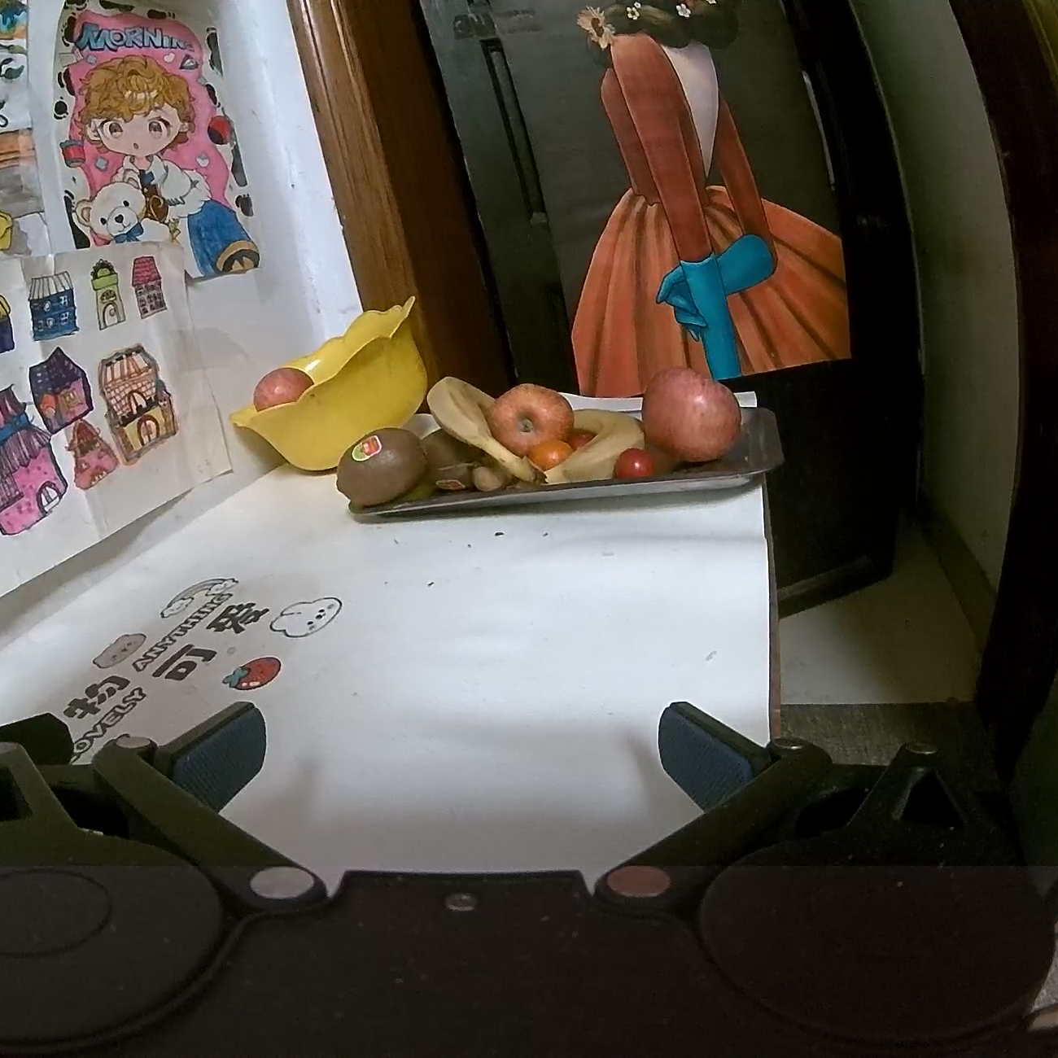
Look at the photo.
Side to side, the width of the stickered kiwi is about 6.6 centimeters.
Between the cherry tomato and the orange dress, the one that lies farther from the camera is the orange dress.
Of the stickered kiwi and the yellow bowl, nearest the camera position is the stickered kiwi.
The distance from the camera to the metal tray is 32.5 centimeters.
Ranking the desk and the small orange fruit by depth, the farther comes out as the small orange fruit.
